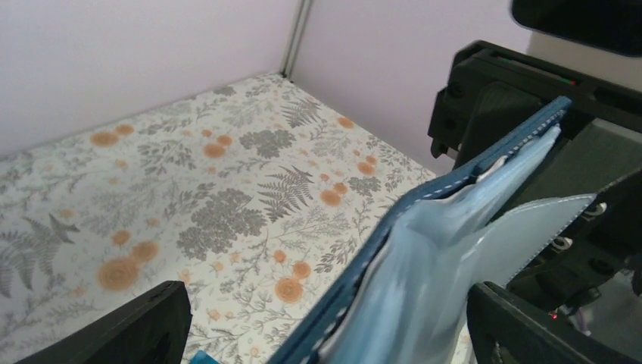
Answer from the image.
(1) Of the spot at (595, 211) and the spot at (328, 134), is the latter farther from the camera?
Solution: Yes
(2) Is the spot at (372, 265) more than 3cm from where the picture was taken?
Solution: Yes
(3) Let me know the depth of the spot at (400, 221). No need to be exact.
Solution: Approximately 6cm
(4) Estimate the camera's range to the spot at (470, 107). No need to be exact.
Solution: Approximately 14cm
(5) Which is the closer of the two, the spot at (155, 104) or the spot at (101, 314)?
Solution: The spot at (101, 314)
